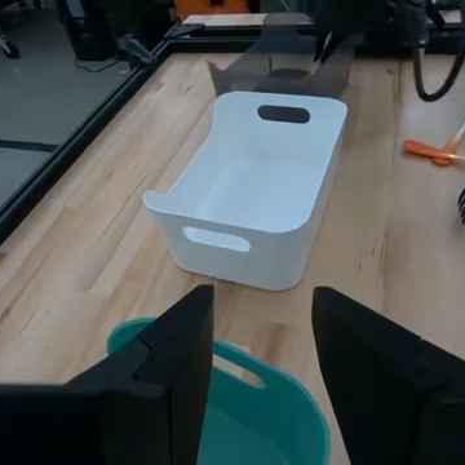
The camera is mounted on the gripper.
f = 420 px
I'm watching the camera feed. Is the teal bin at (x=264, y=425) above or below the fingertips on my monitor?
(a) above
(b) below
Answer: b
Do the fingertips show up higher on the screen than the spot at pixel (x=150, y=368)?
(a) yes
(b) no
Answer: a
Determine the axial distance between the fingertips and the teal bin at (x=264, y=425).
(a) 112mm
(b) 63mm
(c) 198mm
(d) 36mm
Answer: a
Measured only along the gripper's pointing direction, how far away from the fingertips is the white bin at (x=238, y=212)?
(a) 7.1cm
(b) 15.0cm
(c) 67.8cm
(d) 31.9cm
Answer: d
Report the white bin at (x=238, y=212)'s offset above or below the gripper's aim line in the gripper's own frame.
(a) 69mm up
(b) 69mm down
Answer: b
